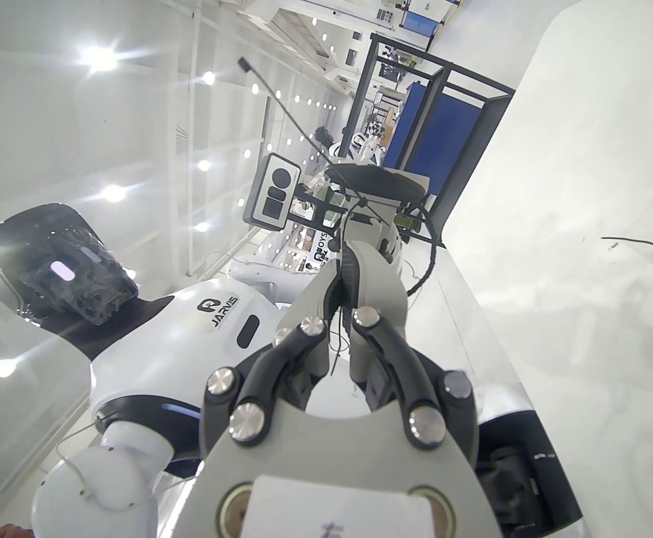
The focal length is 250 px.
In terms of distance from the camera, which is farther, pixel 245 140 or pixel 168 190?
pixel 245 140

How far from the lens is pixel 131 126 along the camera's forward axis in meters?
3.152

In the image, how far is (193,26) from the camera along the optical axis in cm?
329.5

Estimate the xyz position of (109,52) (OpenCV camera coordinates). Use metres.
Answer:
(-2.535, -2.456, 2.540)

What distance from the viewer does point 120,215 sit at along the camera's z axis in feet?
11.382

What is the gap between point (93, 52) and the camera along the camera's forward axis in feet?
7.821

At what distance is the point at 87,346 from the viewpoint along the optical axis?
1.270 feet

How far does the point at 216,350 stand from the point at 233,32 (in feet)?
18.828

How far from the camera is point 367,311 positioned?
0.090 m

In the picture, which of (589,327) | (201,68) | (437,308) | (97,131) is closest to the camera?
(589,327)

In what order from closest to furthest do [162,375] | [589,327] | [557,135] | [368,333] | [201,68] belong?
[368,333] → [589,327] → [162,375] → [557,135] → [201,68]

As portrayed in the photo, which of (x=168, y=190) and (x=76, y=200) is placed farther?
(x=168, y=190)

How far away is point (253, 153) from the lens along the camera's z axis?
587.1 cm

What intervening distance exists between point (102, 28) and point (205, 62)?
1.689 metres

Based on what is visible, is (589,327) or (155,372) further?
(155,372)

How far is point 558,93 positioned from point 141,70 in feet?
14.456

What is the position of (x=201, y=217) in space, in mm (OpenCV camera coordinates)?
(-2587, -916, 5060)

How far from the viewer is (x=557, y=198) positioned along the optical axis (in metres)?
0.365

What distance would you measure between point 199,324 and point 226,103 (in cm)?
545.2

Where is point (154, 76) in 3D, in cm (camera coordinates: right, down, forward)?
(-236.6, -255.5, 314.5)

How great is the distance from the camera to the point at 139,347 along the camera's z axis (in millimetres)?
362

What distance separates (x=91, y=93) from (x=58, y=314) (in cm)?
377.7

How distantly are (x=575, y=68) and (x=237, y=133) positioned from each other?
19.019 ft
